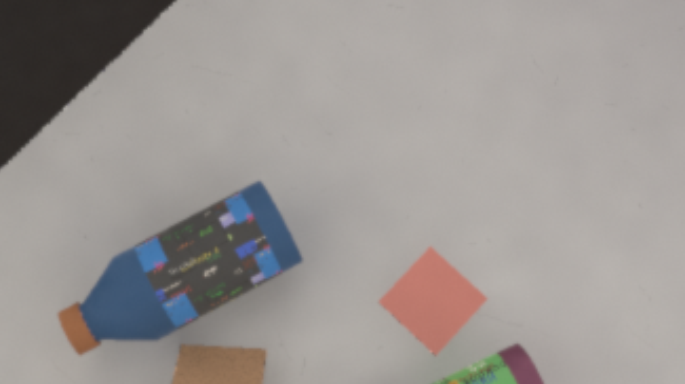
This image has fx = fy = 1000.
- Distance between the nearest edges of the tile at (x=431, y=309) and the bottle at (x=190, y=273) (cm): 5.7
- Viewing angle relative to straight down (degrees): 15
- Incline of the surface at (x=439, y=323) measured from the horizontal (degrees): 0
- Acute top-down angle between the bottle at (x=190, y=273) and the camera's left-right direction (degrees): 29
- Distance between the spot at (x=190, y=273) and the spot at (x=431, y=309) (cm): 15.9
